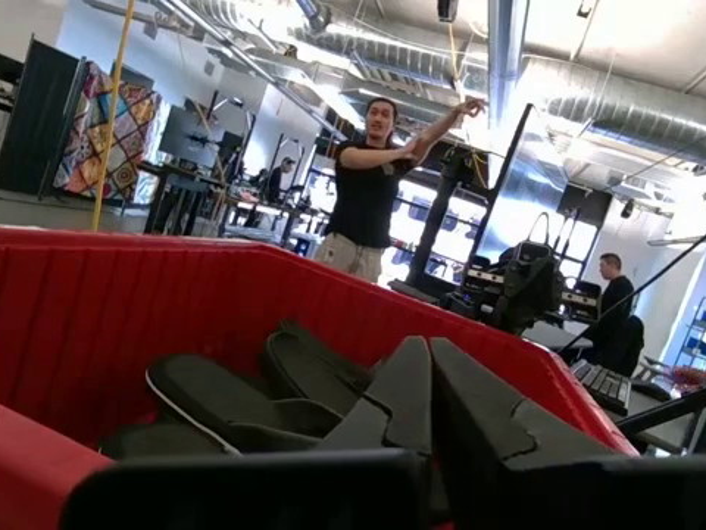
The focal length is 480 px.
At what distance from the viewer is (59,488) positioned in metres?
0.116

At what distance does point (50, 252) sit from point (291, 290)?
0.358 meters

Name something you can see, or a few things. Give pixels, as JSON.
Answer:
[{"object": "person", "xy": [368, 175]}]

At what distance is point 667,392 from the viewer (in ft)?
4.380

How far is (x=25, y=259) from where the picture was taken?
0.322 m

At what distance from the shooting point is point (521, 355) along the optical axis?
587mm

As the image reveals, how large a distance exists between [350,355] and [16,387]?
1.276ft

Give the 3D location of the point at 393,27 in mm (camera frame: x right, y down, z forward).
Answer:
(382, -2224, 4443)

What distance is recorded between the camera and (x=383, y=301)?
0.645 m

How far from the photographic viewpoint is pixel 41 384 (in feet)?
1.182

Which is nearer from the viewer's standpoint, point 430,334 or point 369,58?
point 430,334

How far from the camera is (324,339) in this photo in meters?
0.660

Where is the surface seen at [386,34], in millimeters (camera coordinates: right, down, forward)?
(313, -2152, 4442)

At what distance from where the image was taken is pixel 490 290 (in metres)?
0.651

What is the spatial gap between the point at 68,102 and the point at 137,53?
1.201 metres

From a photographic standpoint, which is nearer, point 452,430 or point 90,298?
point 452,430

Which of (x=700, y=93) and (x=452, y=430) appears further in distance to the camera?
(x=700, y=93)

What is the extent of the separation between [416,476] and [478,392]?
1.70 inches
